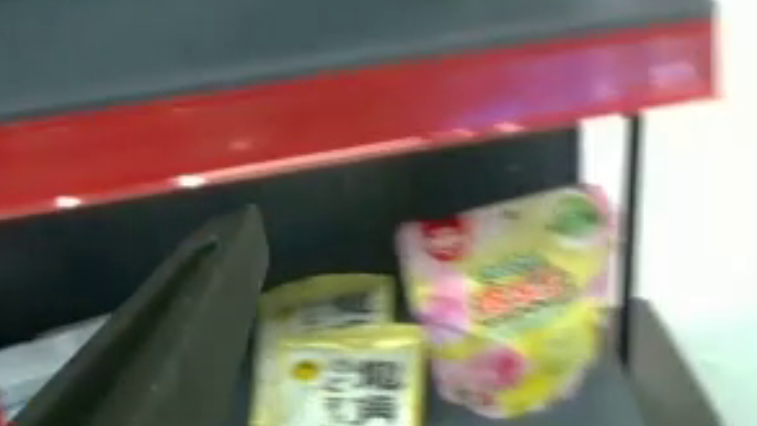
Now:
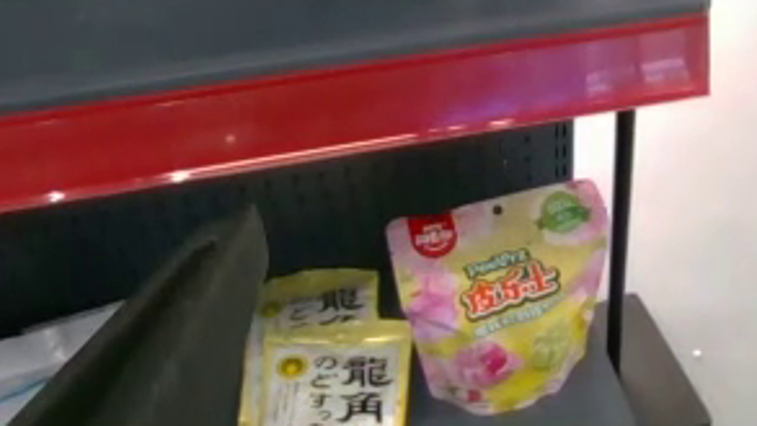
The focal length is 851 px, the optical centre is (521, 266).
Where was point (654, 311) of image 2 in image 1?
[666, 316]
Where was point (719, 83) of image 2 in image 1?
[730, 87]
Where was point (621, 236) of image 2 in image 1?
[632, 241]
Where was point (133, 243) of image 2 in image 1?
[146, 249]
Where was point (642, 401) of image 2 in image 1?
[652, 406]
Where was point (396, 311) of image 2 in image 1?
[408, 315]
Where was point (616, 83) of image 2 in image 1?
[623, 87]
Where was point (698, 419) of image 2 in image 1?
[707, 424]
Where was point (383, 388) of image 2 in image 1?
[395, 391]
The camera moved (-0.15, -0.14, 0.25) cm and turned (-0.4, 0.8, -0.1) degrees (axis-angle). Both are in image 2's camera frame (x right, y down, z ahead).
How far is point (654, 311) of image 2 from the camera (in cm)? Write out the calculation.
Same point in image 1: (666, 316)
Lens distortion: small
With the camera's turn undone = (666, 316) rotated by (0.4, -0.8, 0.1) degrees = (654, 310)
Disparity in y = 310 - 311 = -1 px, too small to triangulate
Estimated depth: about 165.0 cm
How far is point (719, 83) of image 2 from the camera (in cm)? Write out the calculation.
Same point in image 1: (730, 87)
Lens distortion: small
With the camera's turn undone = (730, 87) rotated by (0.4, -0.8, 0.1) degrees = (718, 82)
Disparity in x = 718 - 719 = -1 px, too small to triangulate
Estimated depth: about 219.9 cm
